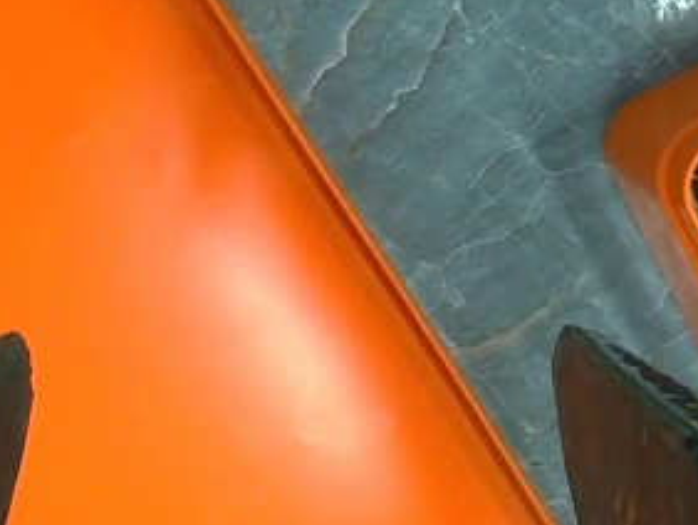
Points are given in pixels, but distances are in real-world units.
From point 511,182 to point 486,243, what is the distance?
19 mm

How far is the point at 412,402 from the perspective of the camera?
29.7 cm

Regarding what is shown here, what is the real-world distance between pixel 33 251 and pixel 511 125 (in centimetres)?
14.4

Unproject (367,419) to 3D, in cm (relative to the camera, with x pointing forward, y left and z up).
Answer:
(29.8, -0.5, -4.8)

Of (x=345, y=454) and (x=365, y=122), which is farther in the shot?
(x=345, y=454)

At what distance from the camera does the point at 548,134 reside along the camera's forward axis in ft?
0.903

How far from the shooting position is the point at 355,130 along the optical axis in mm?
275

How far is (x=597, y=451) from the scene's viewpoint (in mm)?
129

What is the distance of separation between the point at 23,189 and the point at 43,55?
0.130ft

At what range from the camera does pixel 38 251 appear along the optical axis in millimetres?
284

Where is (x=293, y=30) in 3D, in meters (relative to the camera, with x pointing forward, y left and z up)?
(0.267, 0.016, 0.064)

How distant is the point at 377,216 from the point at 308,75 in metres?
0.045

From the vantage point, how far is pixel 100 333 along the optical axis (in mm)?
291

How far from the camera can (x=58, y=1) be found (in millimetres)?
265

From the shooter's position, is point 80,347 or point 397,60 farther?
point 80,347

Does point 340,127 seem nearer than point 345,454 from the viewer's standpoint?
Yes

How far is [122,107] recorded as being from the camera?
27.3 centimetres

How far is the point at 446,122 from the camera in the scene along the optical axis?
10.80 inches

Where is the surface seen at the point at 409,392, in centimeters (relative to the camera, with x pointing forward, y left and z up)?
(29.6, -1.8, -3.9)

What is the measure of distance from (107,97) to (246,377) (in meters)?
0.093

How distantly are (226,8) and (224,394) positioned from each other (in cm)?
11.5
